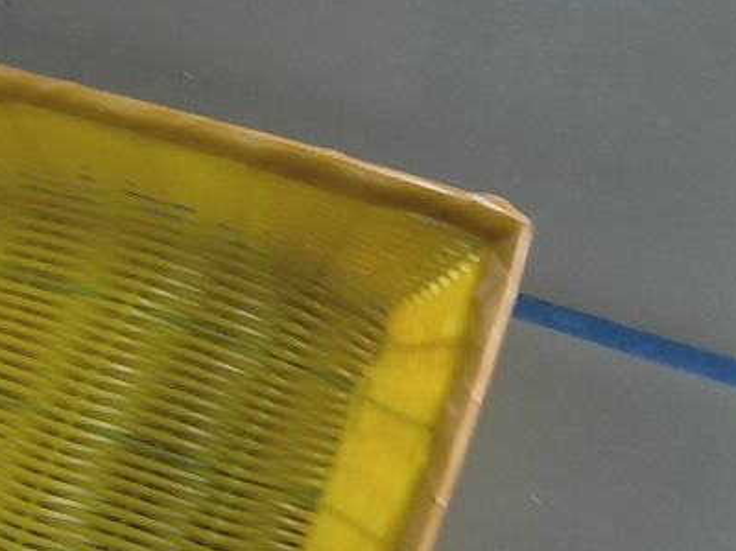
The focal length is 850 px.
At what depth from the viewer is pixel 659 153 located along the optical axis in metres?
0.334

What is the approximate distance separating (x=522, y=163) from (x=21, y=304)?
20.3cm

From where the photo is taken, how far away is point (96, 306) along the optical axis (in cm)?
33.0

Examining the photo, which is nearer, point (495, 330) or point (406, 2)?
point (495, 330)

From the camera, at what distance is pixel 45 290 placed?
1.092 feet

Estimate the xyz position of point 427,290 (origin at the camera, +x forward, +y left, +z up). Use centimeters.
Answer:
(30.1, -2.1, -0.5)

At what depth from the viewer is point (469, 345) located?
26.9 centimetres

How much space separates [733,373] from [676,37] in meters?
0.133

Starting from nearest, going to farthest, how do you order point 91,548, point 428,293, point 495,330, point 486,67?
point 495,330 → point 428,293 → point 91,548 → point 486,67

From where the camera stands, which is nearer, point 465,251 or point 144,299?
point 465,251

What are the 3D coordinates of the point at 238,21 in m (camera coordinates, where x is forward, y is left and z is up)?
(0.350, 0.052, 0.103)

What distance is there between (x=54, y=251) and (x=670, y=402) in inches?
9.66

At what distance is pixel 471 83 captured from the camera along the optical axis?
34.2cm

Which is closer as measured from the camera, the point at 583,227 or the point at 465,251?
the point at 465,251

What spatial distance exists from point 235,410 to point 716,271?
19.3cm

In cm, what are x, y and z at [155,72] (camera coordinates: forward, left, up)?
(35.0, 8.6, 8.2)

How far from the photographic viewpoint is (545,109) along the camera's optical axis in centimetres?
33.9

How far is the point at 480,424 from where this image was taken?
32.7cm

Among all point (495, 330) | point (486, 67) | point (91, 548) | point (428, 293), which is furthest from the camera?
point (486, 67)

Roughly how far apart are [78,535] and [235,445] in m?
0.068

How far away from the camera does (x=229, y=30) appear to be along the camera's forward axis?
350 mm

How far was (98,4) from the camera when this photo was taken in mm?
354

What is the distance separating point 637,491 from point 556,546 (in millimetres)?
37
